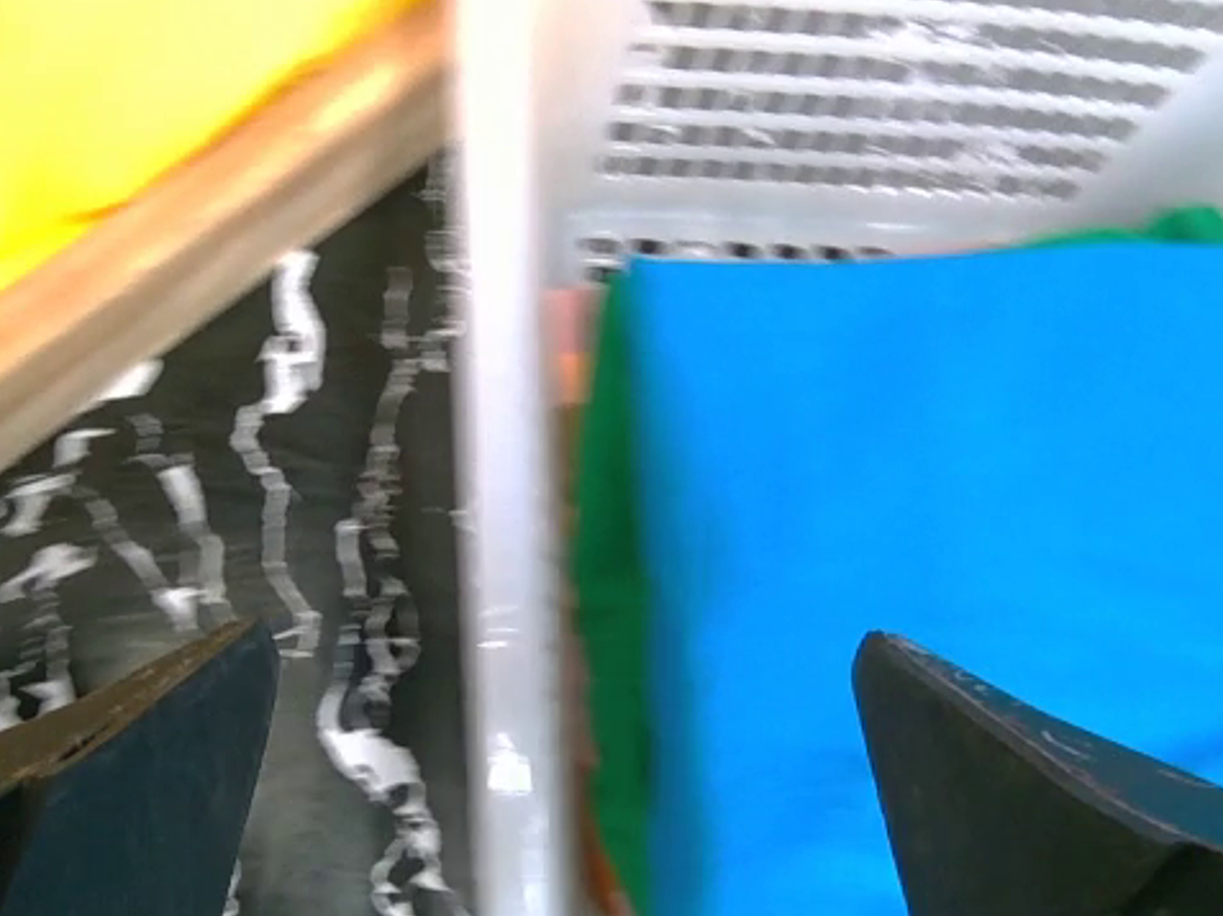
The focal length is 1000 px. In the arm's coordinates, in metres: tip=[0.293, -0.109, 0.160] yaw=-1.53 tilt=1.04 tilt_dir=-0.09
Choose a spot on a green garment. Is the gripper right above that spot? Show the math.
Green garment: at (606, 555)
Spot straight below the gripper: (522, 661)
Error right in the image: about 0.027 m
Error up in the image: about 0.027 m
Image right, in the arm's axes = (cos(yaw), sin(yaw)) = (cos(-1.53), sin(-1.53)) = (0.041, -0.999)
Image up, in the arm's axes = (-sin(yaw), cos(yaw)) = (0.999, 0.041)
Move = error right * image right + error up * image up = 0.027 * (0.041, -0.999) + 0.027 * (0.999, 0.041) = (0.028, -0.026) m
Goal = tip + move = (0.293, -0.109) + (0.028, -0.026) = (0.321, -0.135) m
Distance to move = sqrt(0.028^2 + (-0.026)^2) = 0.038 m
Lined up (within 0.02 m)? 0.038 >= 0.02, so no
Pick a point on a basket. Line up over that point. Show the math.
Basket: at (780, 78)
Spot straight below the gripper: (522, 661)
Error right in the image: about 0.081 m
Error up in the image: about 0.169 m
Image right, in the arm's axes = (cos(yaw), sin(yaw)) = (cos(-1.53), sin(-1.53)) = (0.041, -0.999)
Image up, in the arm's axes = (-sin(yaw), cos(yaw)) = (0.999, 0.041)
Move = error right * image right + error up * image up = 0.081 * (0.041, -0.999) + 0.169 * (0.999, 0.041) = (0.172, -0.074) m
Goal = tip + move = (0.293, -0.109) + (0.172, -0.074) = (0.465, -0.183) m
Distance to move = sqrt(0.172^2 + (-0.074)^2) = 0.187 m
Lined up already (within 0.02 m)? 0.187 >= 0.02, so no
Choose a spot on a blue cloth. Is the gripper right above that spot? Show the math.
Blue cloth: at (1101, 470)
Spot straight below the gripper: (522, 661)
Error right in the image: about 0.138 m
Error up in the image: about 0.046 m
Image right, in the arm's axes = (cos(yaw), sin(yaw)) = (cos(-1.53), sin(-1.53)) = (0.041, -0.999)
Image up, in the arm's axes = (-sin(yaw), cos(yaw)) = (0.999, 0.041)
Move = error right * image right + error up * image up = 0.138 * (0.041, -0.999) + 0.046 * (0.999, 0.041) = (0.052, -0.136) m
Goal = tip + move = (0.293, -0.109) + (0.052, -0.136) = (0.345, -0.245) m
Distance to move = sqrt(0.052^2 + (-0.136)^2) = 0.146 m
Lined up (within 0.02 m)? 0.146 >= 0.02, so no
